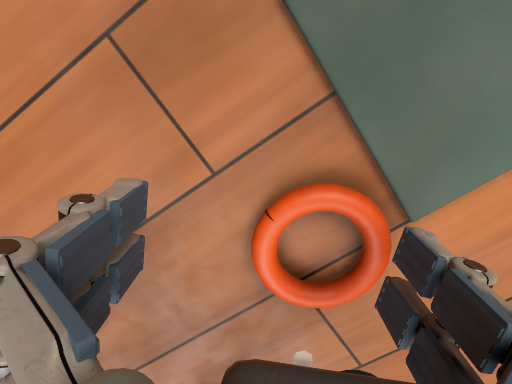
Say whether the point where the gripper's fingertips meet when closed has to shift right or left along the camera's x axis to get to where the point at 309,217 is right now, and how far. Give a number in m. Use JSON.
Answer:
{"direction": "right", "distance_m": 0.026}

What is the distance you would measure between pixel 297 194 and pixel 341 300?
74 mm

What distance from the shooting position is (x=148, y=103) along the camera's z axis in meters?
0.163

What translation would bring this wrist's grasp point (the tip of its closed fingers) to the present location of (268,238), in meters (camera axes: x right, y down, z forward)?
(0.001, -0.001, 0.024)

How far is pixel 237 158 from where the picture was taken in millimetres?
172

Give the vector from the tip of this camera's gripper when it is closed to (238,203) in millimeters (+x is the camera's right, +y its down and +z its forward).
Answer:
(-17, -20, 34)

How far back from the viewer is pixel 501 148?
16.1 cm

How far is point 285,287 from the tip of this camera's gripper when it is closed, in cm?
4.9

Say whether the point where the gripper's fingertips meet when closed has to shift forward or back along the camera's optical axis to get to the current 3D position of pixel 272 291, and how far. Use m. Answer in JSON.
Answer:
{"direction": "forward", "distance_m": 0.039}

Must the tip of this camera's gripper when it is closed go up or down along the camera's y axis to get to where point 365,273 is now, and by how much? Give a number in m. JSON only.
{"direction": "down", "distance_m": 0.021}

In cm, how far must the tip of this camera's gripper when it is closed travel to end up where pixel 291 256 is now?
5.1

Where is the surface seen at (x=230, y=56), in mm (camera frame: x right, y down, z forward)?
(-13, -69, 154)

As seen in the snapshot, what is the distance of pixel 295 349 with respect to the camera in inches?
8.65

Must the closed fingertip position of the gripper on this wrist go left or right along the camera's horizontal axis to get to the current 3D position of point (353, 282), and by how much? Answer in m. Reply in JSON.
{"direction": "right", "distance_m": 0.053}

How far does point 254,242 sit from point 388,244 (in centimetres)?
7.7

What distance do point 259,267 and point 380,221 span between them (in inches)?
2.91

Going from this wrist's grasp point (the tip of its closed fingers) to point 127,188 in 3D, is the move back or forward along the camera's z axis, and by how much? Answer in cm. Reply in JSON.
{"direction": "back", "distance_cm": 2.4}

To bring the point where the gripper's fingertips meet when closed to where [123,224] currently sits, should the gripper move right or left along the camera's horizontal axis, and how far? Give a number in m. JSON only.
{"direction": "left", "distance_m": 0.058}

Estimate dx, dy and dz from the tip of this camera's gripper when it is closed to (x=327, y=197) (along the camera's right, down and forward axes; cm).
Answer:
(3.2, -2.4, 1.5)

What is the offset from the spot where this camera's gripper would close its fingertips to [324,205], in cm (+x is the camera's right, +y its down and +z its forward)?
(3.1, -2.0, 1.7)
